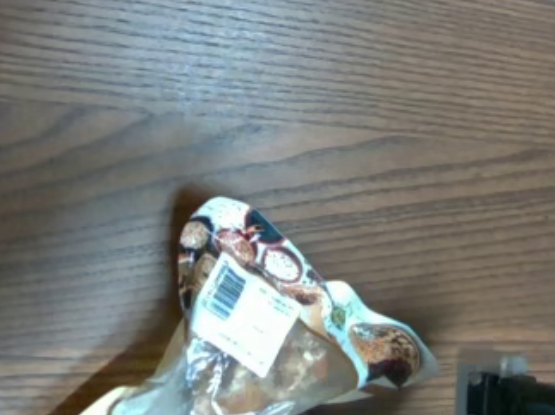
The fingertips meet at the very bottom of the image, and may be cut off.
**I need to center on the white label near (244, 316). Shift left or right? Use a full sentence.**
To bring the tool in line with the white label near (244, 316), nudge it left.

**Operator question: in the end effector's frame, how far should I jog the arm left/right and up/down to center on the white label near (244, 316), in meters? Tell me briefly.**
Shift 0.014 meters left and 0.087 meters down.

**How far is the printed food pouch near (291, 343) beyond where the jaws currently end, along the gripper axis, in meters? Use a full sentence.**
In the pointing direction, the distance still to close between the jaws and the printed food pouch near (291, 343) is 0.141 meters.

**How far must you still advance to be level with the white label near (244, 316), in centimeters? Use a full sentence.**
Moving straight along its axis, the tool tip reaches the level of the white label near (244, 316) after 13.9 centimeters.

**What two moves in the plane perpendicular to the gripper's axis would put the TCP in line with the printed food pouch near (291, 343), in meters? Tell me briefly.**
The gripper should go 0.007 meters right and 0.104 meters down.

